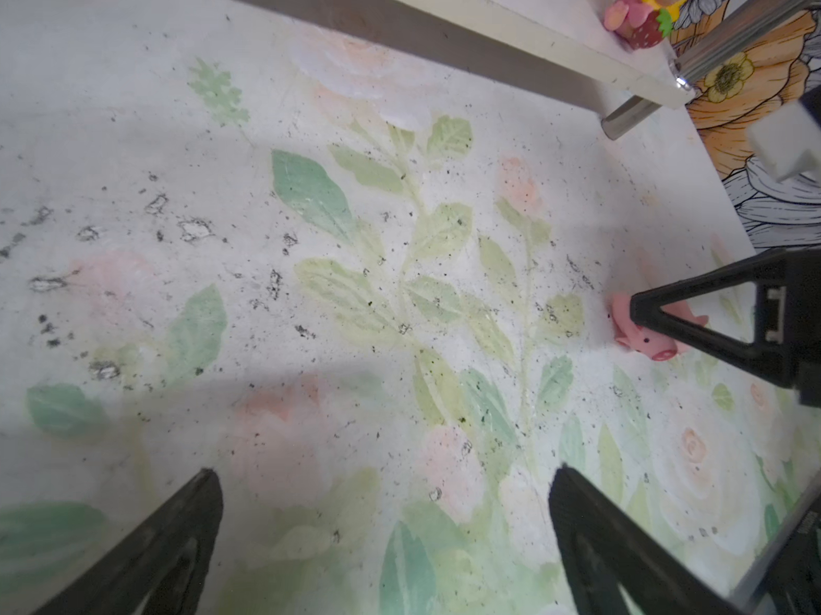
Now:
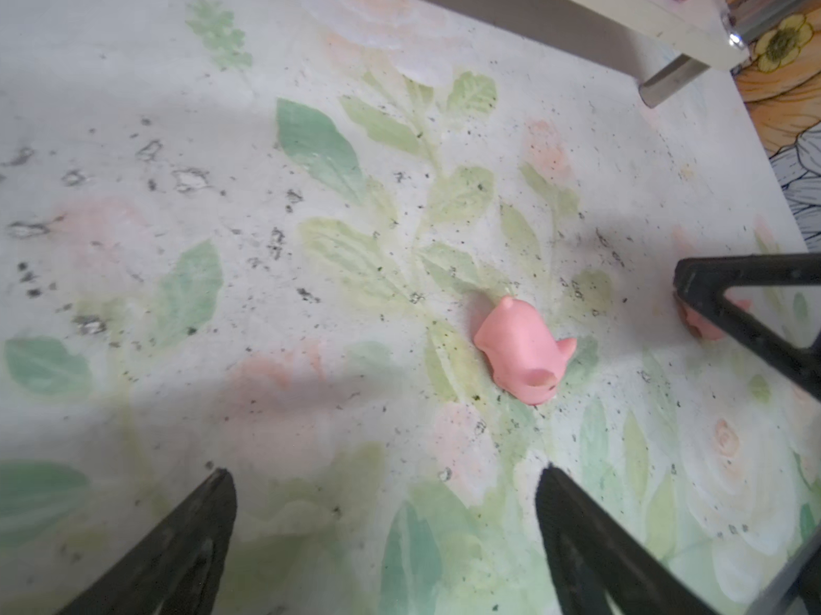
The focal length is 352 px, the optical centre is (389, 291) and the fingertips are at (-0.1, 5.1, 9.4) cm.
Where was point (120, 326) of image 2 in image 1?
[133, 370]
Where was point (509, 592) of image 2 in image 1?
[499, 603]
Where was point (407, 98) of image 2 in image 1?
[391, 143]
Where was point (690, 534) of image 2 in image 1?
[664, 539]
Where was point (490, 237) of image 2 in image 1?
[470, 268]
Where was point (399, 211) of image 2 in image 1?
[386, 249]
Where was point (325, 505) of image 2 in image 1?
[325, 530]
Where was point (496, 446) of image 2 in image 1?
[482, 465]
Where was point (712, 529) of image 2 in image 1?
[684, 533]
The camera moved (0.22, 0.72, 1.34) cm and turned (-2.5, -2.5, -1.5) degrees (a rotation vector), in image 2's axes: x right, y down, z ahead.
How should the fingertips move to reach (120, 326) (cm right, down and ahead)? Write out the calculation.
Same point in image 1: (133, 370)
Lens distortion: small
Without the rotation = (133, 370) rotated by (2.5, 2.5, 1.5) degrees = (156, 346)
Shift in x = 156 - 120 = 36 px
Pixels from centre = 156 - 389 = -233 px
Depth = (focal length · move right - pixels from centre · move ahead) / shift = (352 · 0.22 - (-233) · 1.34) / 36 = (77.44 - (-312.22)) / 36 = 389.66 / 36 = 10.8 cm
Right of the camera = (x - centre x) · depth / focal length = (120 - 389) · 10.8 / 352 = -8.3 cm
Down from the camera = (y - centre y) · depth / focal length = (326 - 291) · 10.8 / 352 = 1.1 cm
From the fingertips = (right, down, depth) - fingertips = (-8.3, 1.1, 10.8) - (-0.1, 5.1, 9.4) = (-8.2, -4.0, 1.4) cm
Between the fingers? no
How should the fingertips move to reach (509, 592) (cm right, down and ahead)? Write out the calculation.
Same point in image 1: (499, 603)
Lens distortion: small
Without the rotation = (499, 603) rotated by (2.5, 2.5, 1.5) degrees = (504, 583)
Shift in y = 583 - 592 = -9 px, too small to triangulate
Depth by eye ≈ 14.3 cm
Right of the camera ≈ 4.9 cm
Down from the camera ≈ 11.5 cm
From the fingertips = (right, down, depth) - fingertips = (4.9, 11.5, 14.3) - (-0.1, 5.1, 9.4) = (5.0, 6.4, 4.9) cm
Between the fingers? no
